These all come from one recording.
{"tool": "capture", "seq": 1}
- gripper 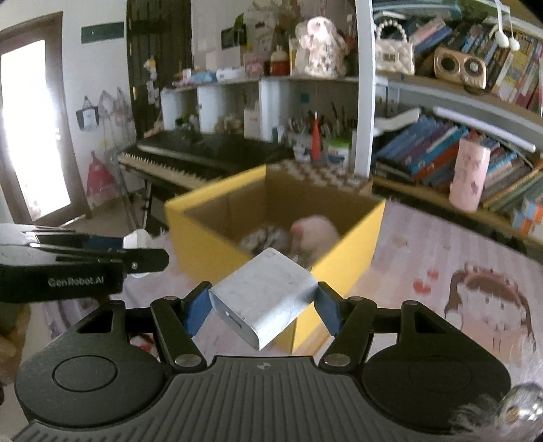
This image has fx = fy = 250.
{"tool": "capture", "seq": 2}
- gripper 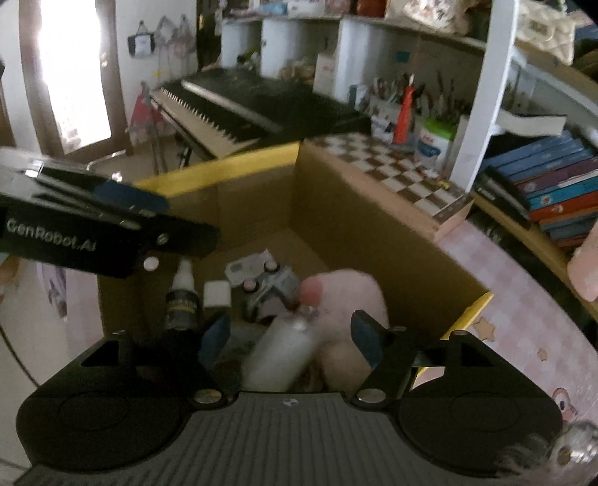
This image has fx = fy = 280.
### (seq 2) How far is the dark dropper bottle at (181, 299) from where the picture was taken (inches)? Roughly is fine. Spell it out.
Nine inches.

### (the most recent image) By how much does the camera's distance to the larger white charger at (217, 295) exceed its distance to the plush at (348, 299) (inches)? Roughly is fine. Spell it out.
Two inches.

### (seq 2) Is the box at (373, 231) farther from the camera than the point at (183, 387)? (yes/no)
Yes.

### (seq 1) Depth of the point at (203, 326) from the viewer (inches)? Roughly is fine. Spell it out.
Twelve inches.

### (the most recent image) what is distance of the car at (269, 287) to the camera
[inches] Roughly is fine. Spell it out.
Ten inches.

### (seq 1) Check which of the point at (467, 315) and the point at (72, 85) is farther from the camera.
The point at (72, 85).

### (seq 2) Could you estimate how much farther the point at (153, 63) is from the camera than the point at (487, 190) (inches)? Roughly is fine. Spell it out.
Fifty-two inches.

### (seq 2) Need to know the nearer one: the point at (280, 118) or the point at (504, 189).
The point at (504, 189).

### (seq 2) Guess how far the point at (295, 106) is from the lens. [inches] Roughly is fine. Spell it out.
Twenty-four inches.

